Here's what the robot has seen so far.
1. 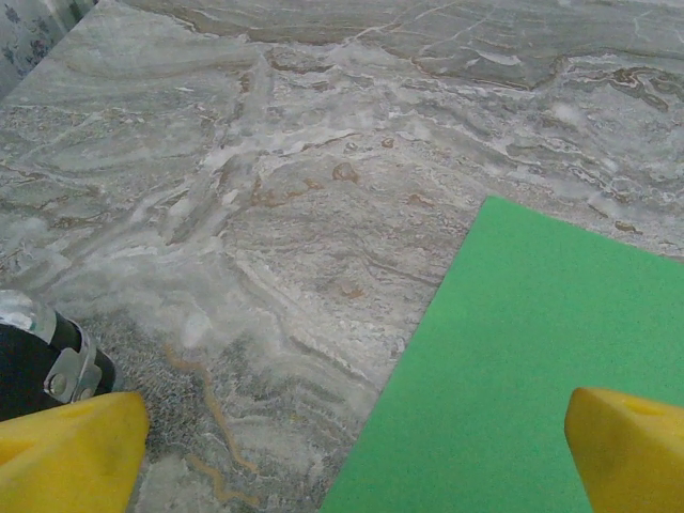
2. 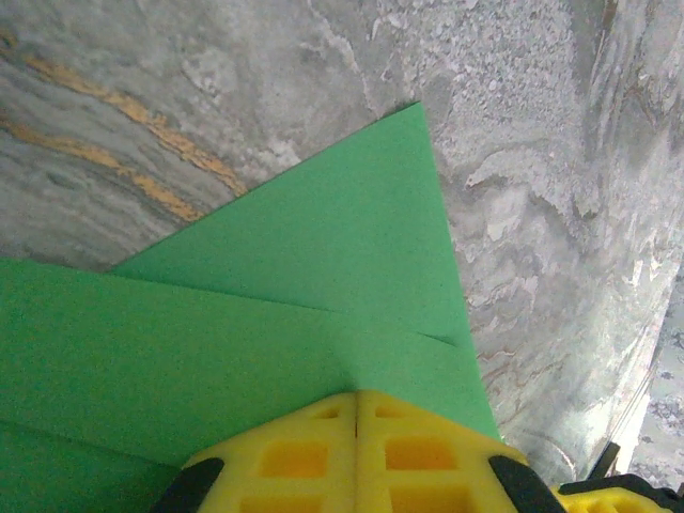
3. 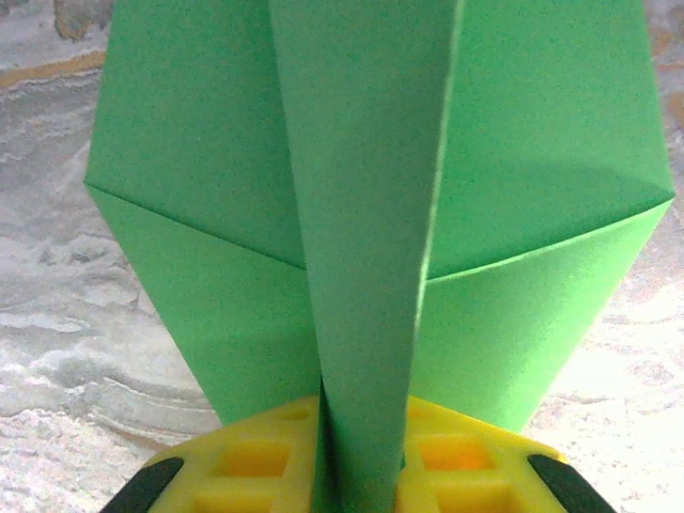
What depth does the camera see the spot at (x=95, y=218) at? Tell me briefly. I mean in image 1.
21.3 cm or so.
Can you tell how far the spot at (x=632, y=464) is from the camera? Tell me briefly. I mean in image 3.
About 10.1 cm from the camera.
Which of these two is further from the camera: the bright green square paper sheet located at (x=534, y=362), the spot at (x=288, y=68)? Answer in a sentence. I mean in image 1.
The more distant is the spot at (x=288, y=68).
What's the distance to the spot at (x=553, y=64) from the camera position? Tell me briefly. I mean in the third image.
Looks like 7.0 cm.
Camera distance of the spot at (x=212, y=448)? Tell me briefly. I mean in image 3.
Estimated at 6.7 cm.
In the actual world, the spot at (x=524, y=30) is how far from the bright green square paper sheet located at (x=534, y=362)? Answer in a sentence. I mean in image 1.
My estimate is 26.9 cm.
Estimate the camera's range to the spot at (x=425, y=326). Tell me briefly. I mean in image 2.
10.0 cm.
